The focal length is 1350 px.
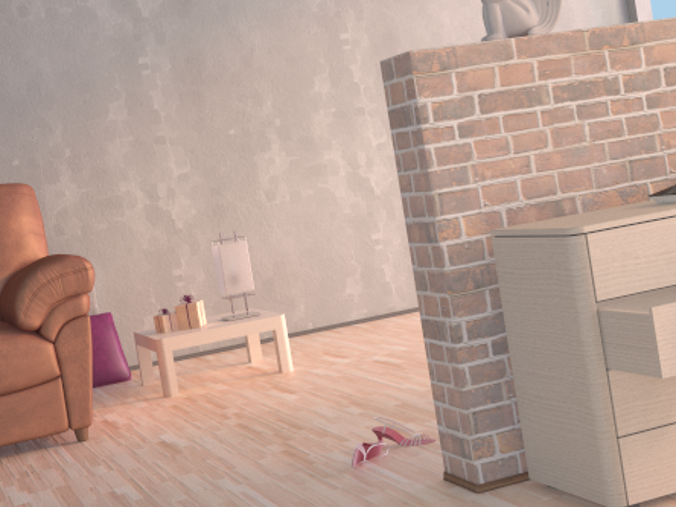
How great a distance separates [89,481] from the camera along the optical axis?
13.5ft

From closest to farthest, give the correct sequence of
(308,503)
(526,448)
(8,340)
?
(526,448), (308,503), (8,340)

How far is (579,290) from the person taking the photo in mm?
2800

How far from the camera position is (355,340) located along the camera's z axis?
6.35 metres

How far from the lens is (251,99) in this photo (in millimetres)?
6797

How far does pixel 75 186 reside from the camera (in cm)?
653

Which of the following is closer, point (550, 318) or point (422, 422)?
point (550, 318)

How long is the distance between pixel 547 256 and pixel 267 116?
4.07m

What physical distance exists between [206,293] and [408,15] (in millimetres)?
1800

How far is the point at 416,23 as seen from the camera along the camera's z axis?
23.2 feet

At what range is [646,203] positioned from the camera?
10.5 feet

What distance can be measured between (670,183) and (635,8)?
4.28 meters

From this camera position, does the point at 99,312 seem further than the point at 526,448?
Yes

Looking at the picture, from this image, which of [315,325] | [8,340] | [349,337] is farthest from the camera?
[315,325]

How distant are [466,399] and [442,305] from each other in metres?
0.23

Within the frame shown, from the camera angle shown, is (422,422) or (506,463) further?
(422,422)

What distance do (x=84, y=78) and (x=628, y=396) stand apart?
14.1 feet

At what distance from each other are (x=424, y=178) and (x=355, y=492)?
82cm

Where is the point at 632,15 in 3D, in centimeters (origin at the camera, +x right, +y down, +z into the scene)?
(165, -133, 745)

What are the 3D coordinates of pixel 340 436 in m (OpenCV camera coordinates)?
(0.01, 0.56, 4.17)

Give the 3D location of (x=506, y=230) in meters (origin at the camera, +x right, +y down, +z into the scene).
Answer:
(0.38, -0.05, 3.07)

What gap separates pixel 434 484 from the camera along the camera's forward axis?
132 inches

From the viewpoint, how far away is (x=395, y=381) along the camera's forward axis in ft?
16.4
